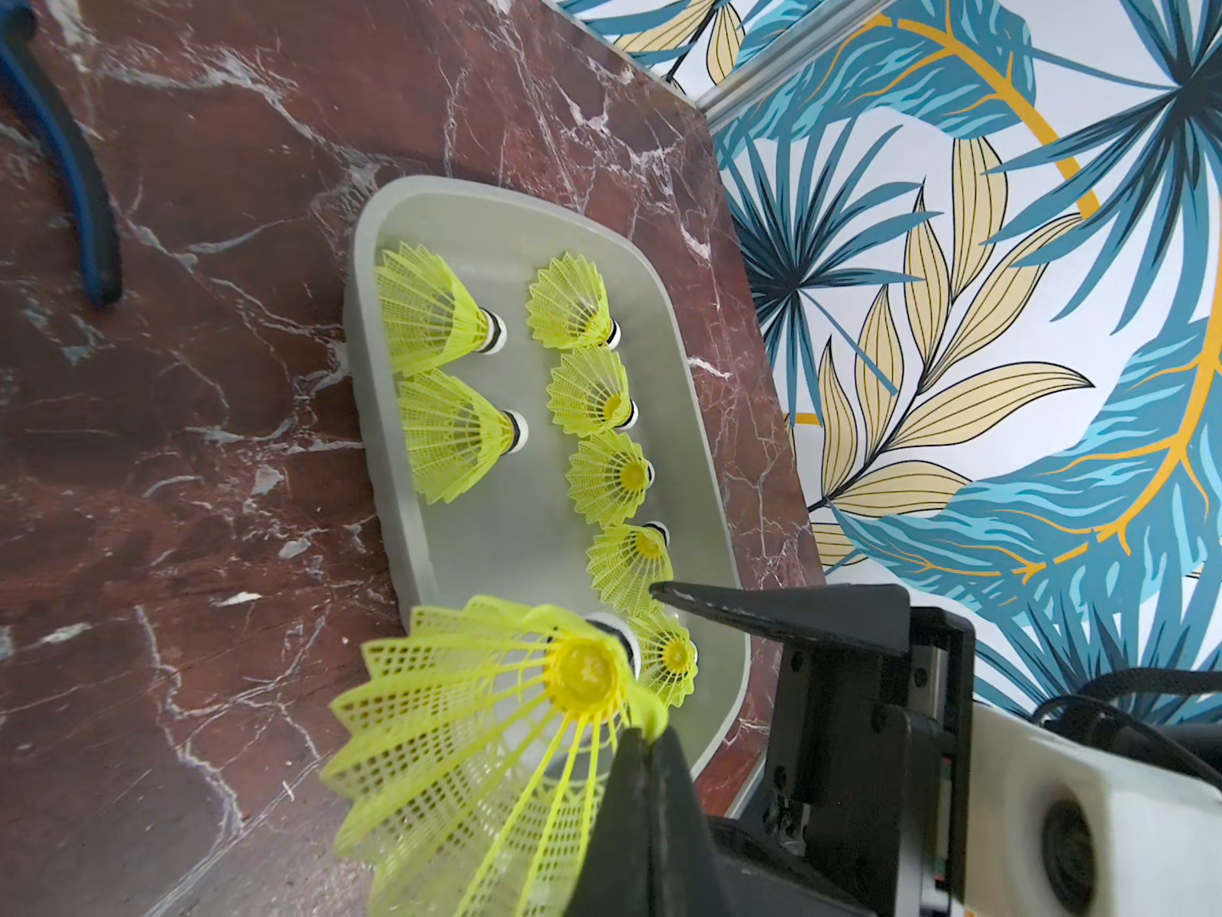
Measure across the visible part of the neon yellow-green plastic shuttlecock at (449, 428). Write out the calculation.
True size ~ 6.3 cm
Edges: (408, 376), (485, 473)
Apparent size = sqrt((485 - 408)**2 + (473 - 376)**2) = 124 px
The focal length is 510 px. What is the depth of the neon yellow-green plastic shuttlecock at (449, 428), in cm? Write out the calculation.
Depth = focal length * true size / apparent size = 510 * 6.3 / 124 = 25.9 cm
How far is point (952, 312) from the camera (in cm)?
63.7
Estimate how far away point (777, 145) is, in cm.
72.9
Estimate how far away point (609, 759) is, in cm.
12.2
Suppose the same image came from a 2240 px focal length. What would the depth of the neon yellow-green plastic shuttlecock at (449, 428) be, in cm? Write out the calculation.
Depth = focal length * true size / apparent size = 2240 * 6.3 / 124 = 113.8 cm
